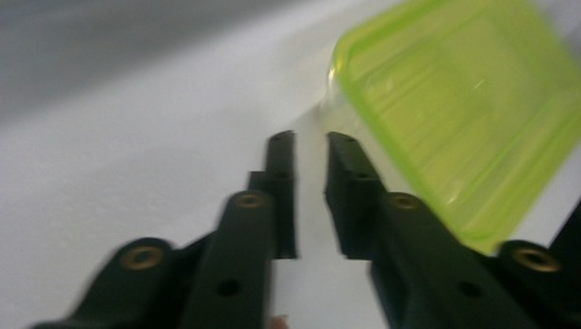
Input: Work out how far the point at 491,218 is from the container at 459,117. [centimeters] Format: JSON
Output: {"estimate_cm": 6.8}
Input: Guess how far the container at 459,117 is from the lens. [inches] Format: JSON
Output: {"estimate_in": 7.7}
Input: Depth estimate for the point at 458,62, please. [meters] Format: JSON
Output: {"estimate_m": 0.212}
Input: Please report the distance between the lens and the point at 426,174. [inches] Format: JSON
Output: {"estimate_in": 6.8}
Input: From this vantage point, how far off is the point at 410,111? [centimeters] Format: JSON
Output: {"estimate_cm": 18.4}
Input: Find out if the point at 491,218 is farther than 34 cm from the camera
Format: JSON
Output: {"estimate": false}
